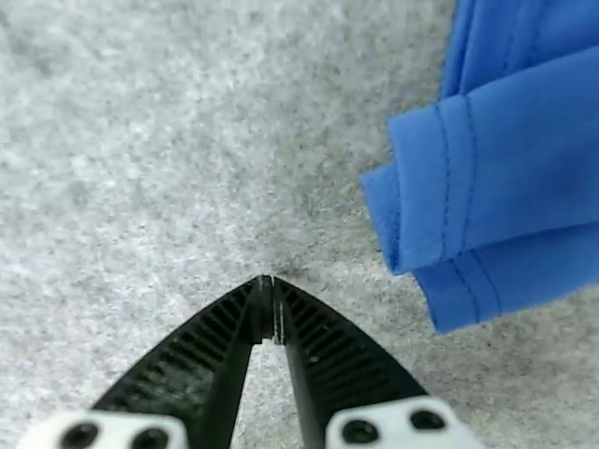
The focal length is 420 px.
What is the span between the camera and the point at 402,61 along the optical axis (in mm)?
99

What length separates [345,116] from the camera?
0.106m

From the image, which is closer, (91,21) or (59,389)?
(91,21)

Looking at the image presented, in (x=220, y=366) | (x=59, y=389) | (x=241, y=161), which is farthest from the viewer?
(x=59, y=389)

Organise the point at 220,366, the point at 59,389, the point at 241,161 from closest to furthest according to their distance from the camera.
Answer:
1. the point at 220,366
2. the point at 241,161
3. the point at 59,389

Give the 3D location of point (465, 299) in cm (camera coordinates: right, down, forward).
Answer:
(4.5, 2.0, 10.9)

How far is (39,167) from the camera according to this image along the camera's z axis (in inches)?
4.48

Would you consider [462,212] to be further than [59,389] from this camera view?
No

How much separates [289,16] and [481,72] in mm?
45

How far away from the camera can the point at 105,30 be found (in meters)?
0.097

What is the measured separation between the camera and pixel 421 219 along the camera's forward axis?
0.328ft

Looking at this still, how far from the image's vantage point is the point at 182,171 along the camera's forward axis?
114 millimetres

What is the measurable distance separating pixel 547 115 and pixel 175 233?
0.097 metres

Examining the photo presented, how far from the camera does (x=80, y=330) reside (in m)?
0.141

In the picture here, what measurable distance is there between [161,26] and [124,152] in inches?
1.31

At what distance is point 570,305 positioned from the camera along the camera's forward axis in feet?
0.433

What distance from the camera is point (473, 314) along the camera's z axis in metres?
0.110

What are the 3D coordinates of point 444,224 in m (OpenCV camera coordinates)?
(0.037, 0.001, 0.100)

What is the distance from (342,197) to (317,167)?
11 millimetres

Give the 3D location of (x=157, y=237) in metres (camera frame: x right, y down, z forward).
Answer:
(-0.038, 0.005, 0.123)

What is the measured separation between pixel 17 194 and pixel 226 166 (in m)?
0.059

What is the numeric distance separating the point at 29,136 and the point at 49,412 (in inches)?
4.30

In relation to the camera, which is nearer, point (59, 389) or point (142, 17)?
point (142, 17)
